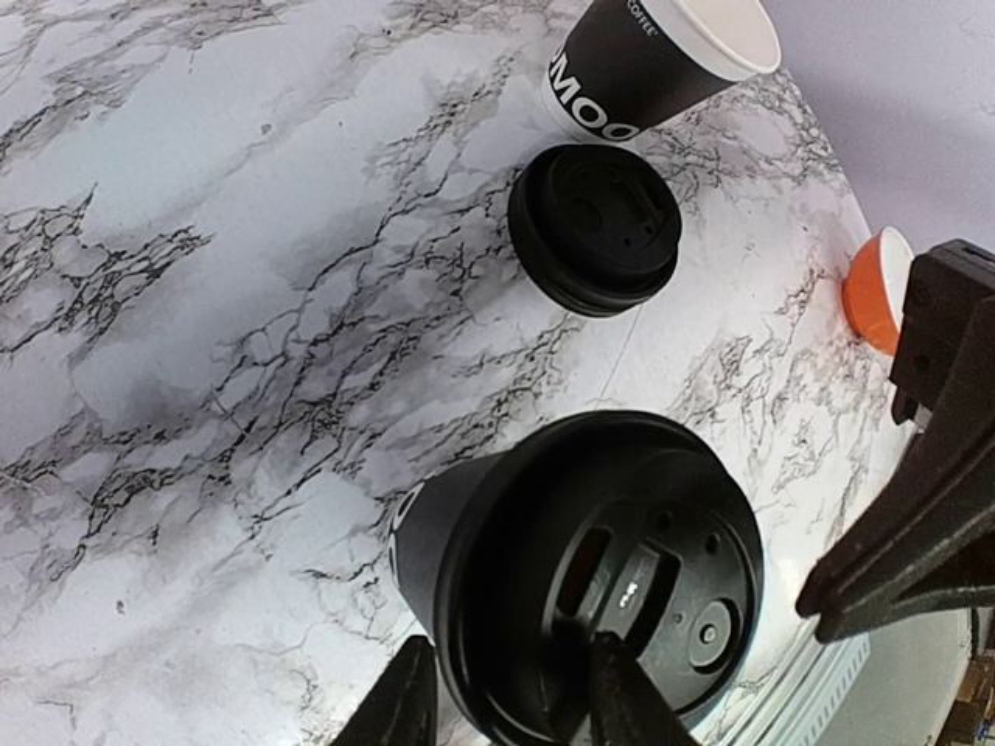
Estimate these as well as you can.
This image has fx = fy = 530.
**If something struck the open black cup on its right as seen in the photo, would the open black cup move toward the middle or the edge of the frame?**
The middle.

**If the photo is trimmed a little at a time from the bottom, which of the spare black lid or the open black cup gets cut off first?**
The spare black lid.

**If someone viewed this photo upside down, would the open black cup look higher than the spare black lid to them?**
No.

